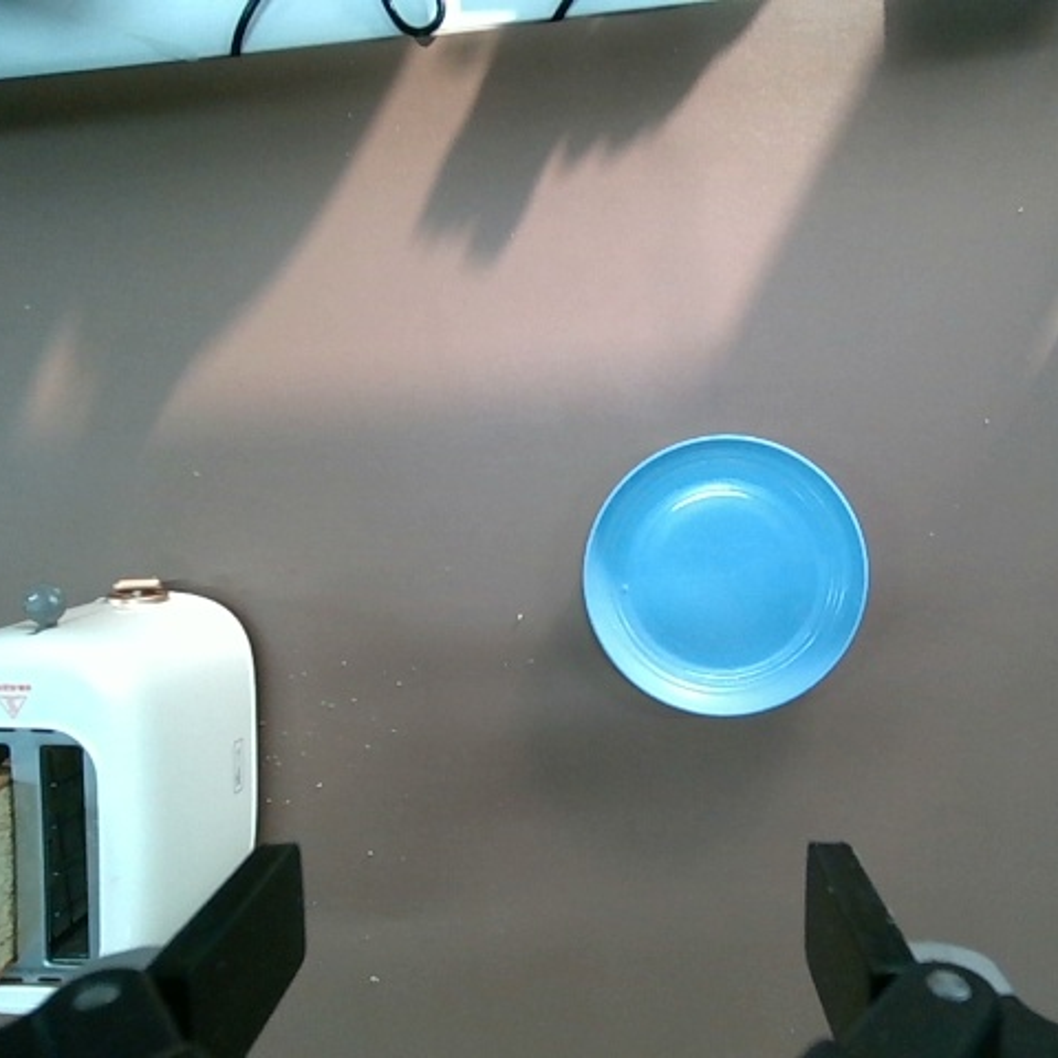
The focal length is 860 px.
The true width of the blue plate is 199 millimeters.
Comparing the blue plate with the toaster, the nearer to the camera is the toaster.
